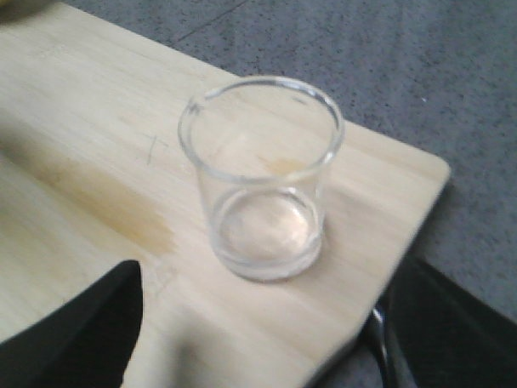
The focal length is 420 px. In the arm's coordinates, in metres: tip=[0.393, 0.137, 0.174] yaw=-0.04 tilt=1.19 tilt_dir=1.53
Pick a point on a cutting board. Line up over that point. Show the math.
Cutting board: at (99, 191)
Where the gripper would land: (279, 340)
Gap right in the picture: about -0.077 m
Gap up in the picture: about 0.068 m
Picture right, in the arm's axes = (cos(yaw), sin(yaw)) = (cos(-0.04), sin(-0.04)) = (0.999, -0.040)
Picture up, in the arm's axes = (-sin(yaw), cos(yaw)) = (0.040, 0.999)
Move = gap right * picture right + gap up * picture up = -0.077 * (0.999, -0.040) + 0.068 * (0.040, 0.999) = (-0.074, 0.071) m
Goal = tip + move = (0.393, 0.137) + (-0.074, 0.071) = (0.319, 0.208) m
Length of the move = sqrt((-0.074)^2 + 0.071^2) = 0.103 m
Lined up before moving (within 0.02 m)? 0.103 >= 0.02, so no
